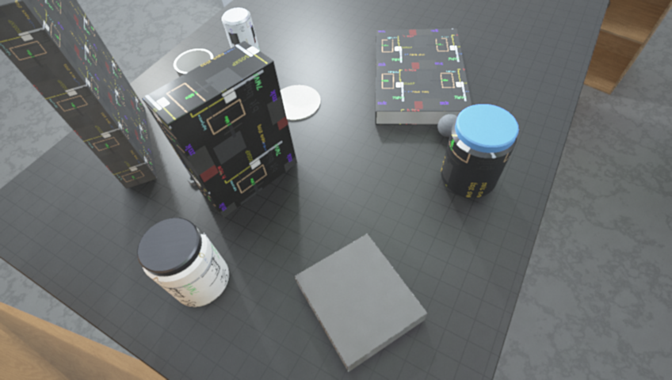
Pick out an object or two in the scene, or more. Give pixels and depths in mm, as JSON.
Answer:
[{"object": "jar", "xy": [479, 150], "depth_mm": 517}, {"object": "coaster", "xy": [299, 101], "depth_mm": 752}, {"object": "box", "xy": [227, 125], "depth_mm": 505}, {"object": "ball", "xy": [446, 124], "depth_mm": 653}]

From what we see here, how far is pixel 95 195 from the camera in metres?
0.656

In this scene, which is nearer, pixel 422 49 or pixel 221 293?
pixel 221 293

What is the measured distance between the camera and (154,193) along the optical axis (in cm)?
65.1

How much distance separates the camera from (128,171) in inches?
24.93

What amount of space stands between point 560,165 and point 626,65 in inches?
31.68

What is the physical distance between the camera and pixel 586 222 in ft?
4.786

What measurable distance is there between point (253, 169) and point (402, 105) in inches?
11.39

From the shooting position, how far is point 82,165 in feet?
2.289

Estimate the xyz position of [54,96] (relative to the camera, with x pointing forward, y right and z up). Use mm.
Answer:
(495, -365, 121)

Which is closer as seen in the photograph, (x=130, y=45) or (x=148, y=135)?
(x=148, y=135)

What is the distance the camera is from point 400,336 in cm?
49.2

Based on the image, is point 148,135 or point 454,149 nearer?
point 454,149

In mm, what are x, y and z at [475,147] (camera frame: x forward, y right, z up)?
(517, 188, 57)

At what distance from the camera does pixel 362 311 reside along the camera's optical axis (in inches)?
19.11

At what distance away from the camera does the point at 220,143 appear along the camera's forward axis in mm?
515

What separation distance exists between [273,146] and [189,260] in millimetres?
225

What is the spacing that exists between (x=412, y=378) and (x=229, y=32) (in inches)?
25.50
